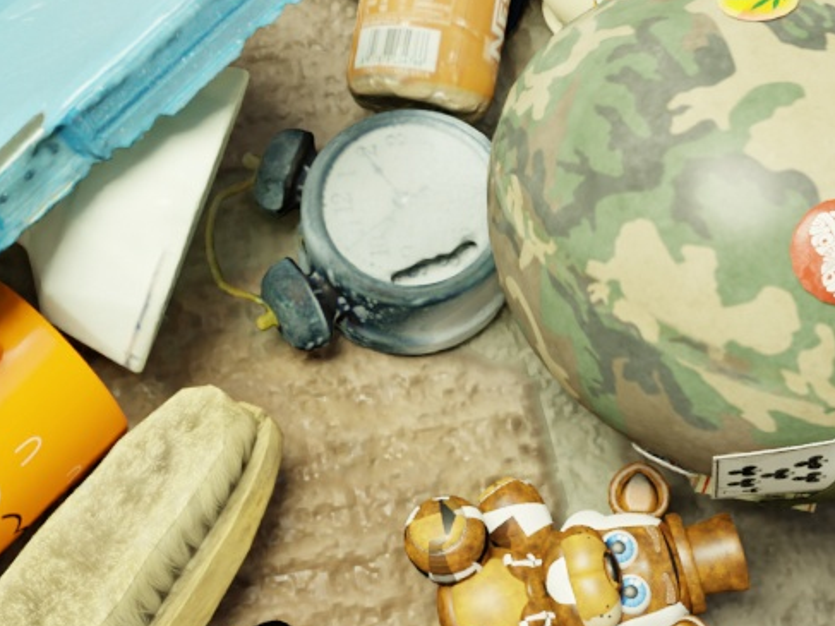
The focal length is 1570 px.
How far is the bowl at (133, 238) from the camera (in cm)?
56.6
